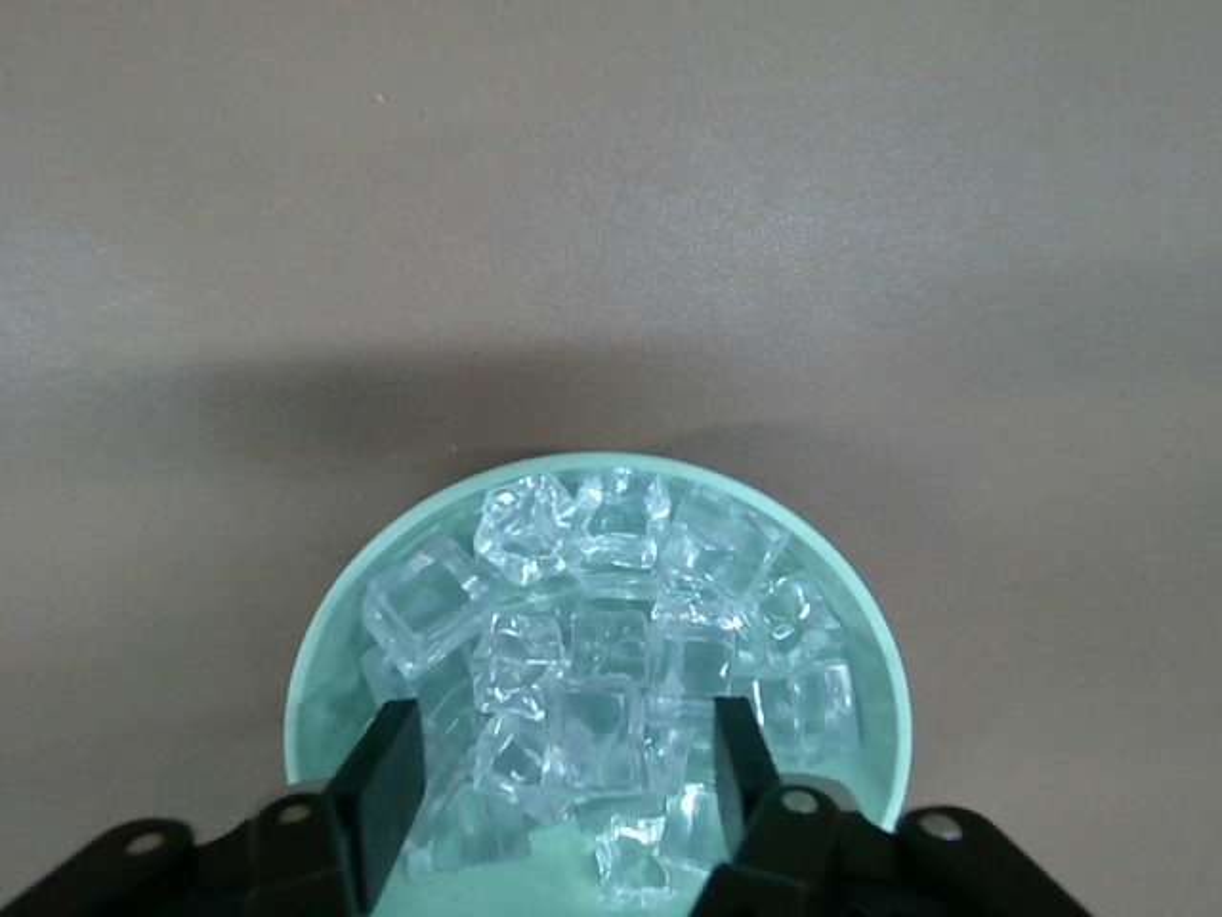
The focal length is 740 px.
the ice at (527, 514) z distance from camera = 6 in
